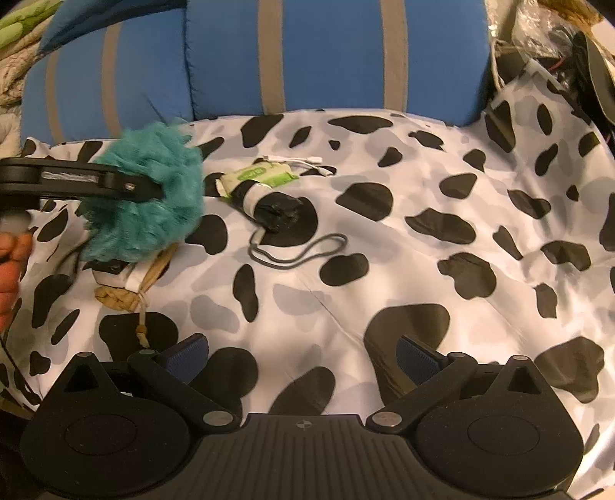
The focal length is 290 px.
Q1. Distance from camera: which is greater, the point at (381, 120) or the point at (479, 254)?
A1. Of the point at (381, 120) and the point at (479, 254), the more distant from the viewpoint is the point at (381, 120).

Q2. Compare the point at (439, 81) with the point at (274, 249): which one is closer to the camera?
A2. Between the point at (439, 81) and the point at (274, 249), the one more in the foreground is the point at (274, 249).

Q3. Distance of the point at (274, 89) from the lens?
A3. Along the camera's viewing axis, the point at (274, 89) is 45 cm out.

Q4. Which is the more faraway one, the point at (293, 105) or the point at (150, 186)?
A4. For the point at (293, 105) versus the point at (150, 186), the deeper object is the point at (293, 105).

